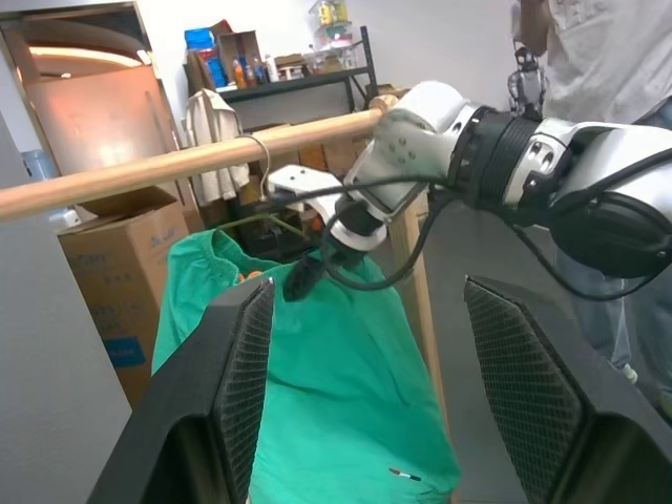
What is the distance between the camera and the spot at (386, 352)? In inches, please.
Somewhere near 15.7 inches.

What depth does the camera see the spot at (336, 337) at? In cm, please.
Roughly 40.6 centimeters from the viewpoint.

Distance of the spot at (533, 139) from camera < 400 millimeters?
yes

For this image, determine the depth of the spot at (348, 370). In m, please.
About 0.410 meters.

